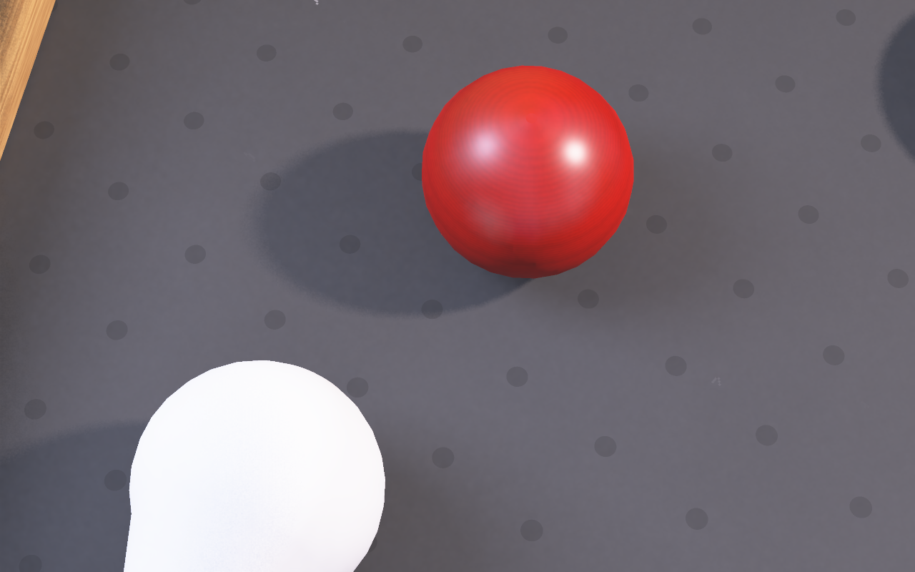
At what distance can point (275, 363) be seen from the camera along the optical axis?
320mm

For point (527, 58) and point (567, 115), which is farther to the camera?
point (527, 58)

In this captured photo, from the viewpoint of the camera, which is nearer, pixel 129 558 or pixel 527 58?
pixel 129 558

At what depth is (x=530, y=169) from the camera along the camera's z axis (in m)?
0.331

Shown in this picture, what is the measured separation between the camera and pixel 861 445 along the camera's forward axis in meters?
0.351

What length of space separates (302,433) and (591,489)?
0.229 feet

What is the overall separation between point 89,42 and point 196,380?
0.109 m

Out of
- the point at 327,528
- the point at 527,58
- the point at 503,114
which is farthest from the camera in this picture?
the point at 527,58

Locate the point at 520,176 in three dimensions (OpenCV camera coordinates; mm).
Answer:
(12, -21, 331)

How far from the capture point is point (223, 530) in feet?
0.983

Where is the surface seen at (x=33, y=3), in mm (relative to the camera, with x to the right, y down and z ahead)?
(-92, -62, 380)

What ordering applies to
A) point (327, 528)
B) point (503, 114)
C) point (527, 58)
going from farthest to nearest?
point (527, 58), point (503, 114), point (327, 528)

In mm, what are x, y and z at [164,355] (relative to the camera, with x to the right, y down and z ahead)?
(-60, 14, 359)

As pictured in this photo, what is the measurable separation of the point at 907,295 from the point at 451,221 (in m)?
0.099

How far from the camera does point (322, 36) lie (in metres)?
0.392

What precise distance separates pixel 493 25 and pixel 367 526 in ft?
0.432

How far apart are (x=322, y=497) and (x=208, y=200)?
0.095 m

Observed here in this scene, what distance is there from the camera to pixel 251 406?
305mm

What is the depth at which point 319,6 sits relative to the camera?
0.395 metres

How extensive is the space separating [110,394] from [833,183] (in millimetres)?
159

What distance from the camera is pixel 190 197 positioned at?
1.228 feet

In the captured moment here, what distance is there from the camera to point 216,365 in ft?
1.174
